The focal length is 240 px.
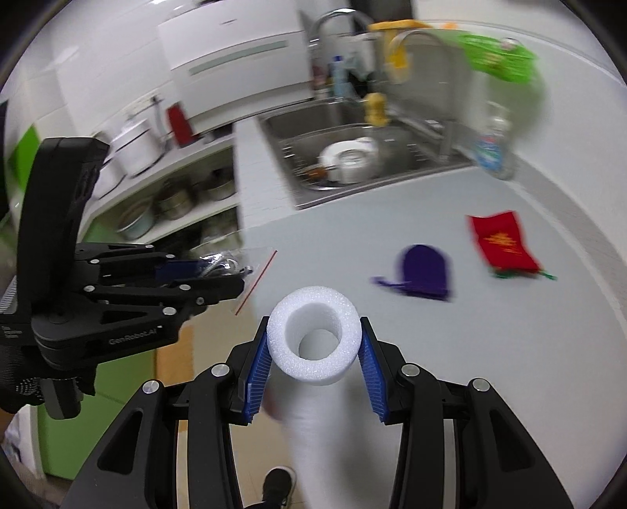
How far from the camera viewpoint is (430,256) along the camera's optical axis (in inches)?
10.64

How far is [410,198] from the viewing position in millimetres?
354

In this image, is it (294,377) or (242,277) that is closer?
(294,377)

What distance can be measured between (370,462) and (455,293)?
0.199 m

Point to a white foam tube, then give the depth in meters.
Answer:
[315, 345], 0.232 meters

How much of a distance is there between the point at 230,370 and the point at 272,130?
3.300 feet

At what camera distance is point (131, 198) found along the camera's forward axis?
3.878ft

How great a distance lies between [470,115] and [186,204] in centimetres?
134.5

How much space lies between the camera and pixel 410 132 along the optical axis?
0.543m

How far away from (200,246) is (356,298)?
1281mm

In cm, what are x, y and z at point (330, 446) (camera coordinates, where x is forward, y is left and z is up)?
(16.7, -1.3, -15.7)

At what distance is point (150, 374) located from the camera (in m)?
0.988

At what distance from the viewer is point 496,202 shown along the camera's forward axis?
323 millimetres

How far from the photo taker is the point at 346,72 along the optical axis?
0.674 m

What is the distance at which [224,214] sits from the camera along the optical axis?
55.86 inches

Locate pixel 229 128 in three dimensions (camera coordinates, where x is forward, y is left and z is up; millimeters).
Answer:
(927, 399, 640)

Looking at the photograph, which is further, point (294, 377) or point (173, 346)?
point (173, 346)

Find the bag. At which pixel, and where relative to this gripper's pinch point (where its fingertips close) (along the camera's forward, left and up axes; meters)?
(250, 262), offset (0.065, 0.055, 0.040)

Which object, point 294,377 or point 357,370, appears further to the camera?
point 357,370
